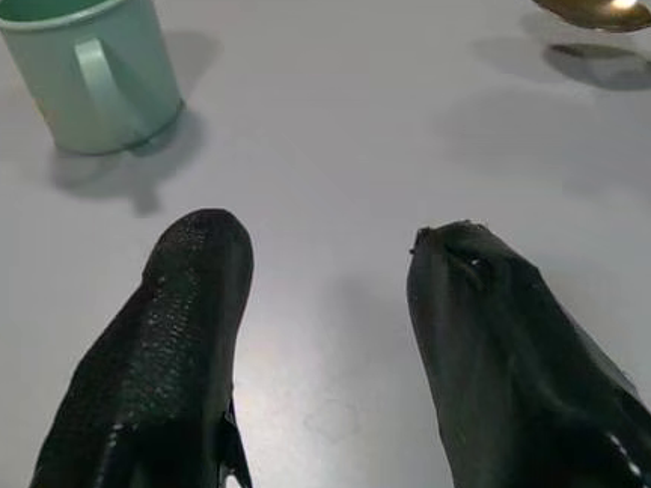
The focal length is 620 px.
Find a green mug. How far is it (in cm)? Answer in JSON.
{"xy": [80, 29], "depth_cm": 28.1}
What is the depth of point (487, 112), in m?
0.31
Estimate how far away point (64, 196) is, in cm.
31.5
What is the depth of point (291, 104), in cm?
34.5
